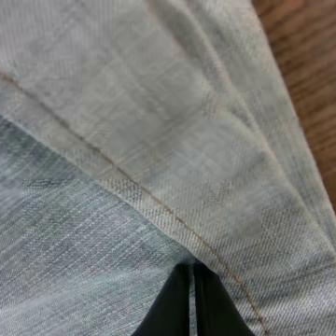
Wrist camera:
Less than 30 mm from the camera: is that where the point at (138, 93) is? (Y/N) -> N
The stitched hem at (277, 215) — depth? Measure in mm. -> 79
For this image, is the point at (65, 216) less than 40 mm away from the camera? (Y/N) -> N
